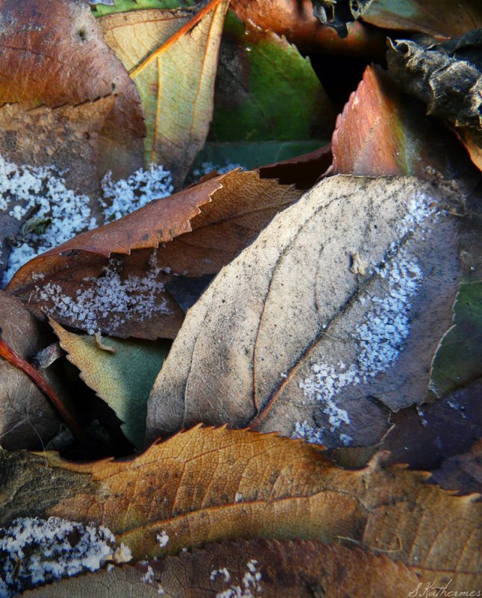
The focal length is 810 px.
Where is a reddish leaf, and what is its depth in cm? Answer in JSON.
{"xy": [142, 269], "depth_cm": 12.3}
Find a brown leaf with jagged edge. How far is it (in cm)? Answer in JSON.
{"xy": [321, 316], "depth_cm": 11.4}
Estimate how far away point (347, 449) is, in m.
0.109
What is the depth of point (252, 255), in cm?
11.4
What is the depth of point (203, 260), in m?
0.123
